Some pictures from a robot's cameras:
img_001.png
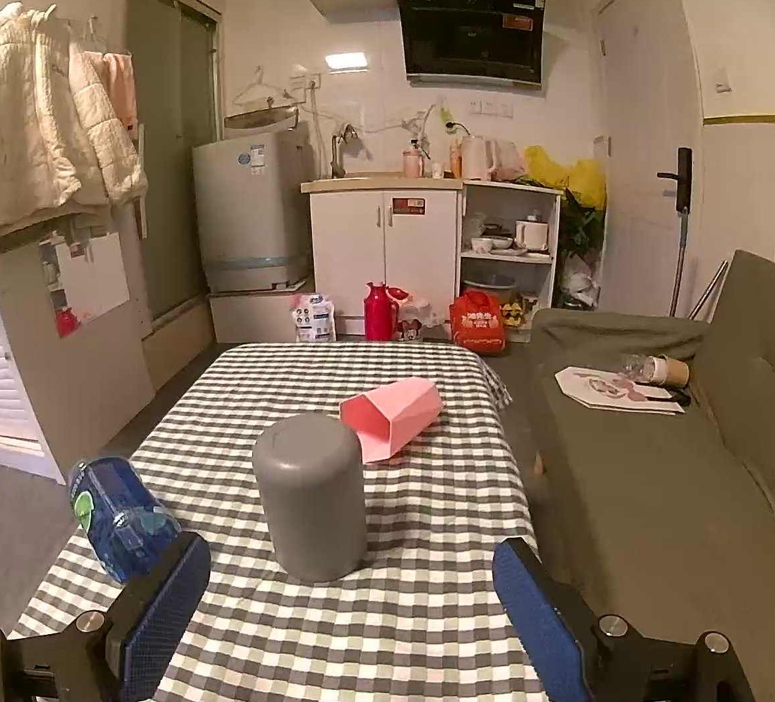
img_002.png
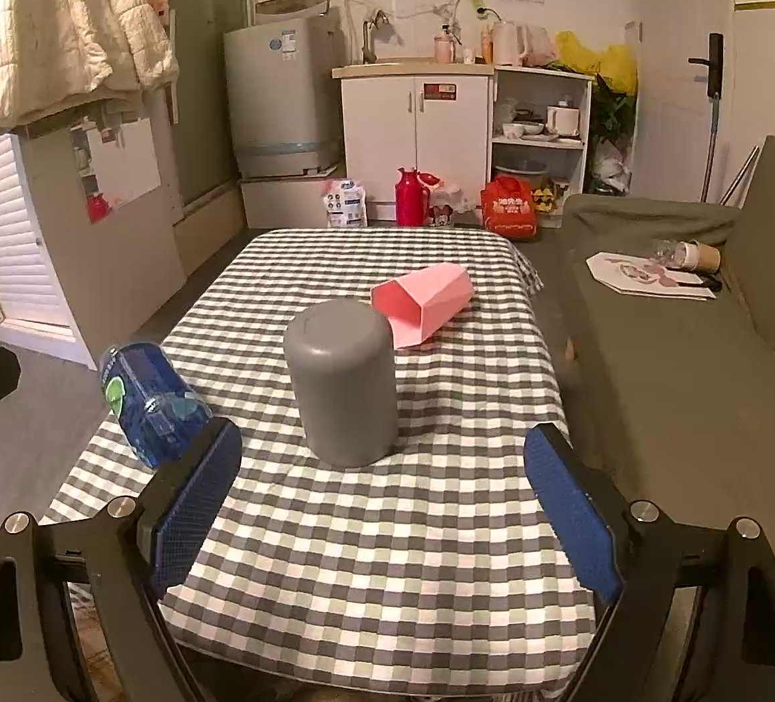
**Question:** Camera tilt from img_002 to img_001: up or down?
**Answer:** up

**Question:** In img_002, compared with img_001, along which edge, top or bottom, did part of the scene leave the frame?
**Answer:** top

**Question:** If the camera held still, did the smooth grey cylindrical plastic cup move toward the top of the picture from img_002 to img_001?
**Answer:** no

